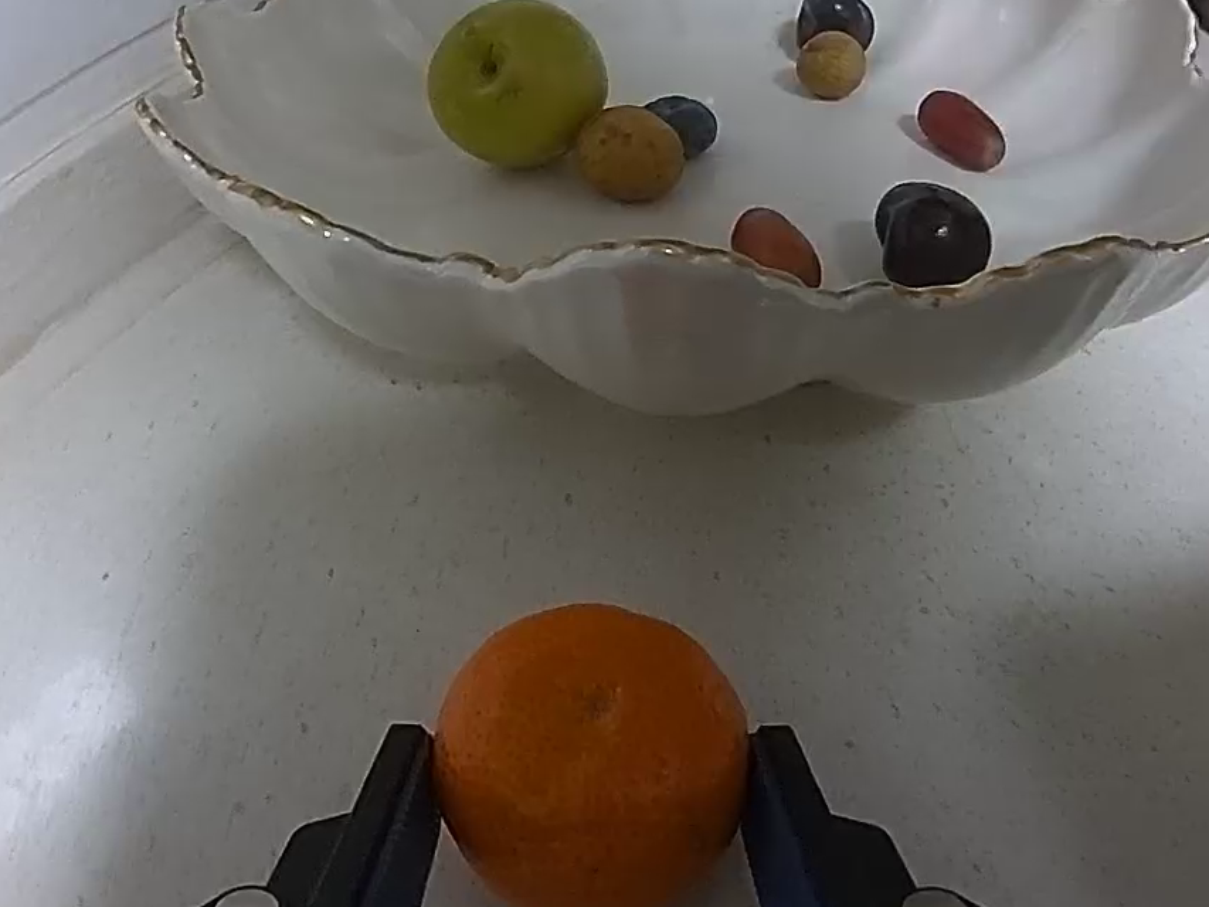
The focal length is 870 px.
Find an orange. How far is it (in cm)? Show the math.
Location: (586, 737)
Edge pixels: (434, 763), (744, 763)
Span in the image = 744 - 434 = 310 px
True span ≈ 4.0 cm
Distance = focal length · true span / span in the image = 870 · 4.0 / 310 = 11.2 cm
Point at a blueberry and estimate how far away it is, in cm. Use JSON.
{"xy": [829, 7], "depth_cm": 24.5}
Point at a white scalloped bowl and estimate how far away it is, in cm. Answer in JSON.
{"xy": [295, 116], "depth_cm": 20.6}
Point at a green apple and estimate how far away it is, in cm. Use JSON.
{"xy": [515, 78], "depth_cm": 19.8}
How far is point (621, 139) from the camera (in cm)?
20.2
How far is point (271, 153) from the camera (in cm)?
18.9
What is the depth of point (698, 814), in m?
0.104
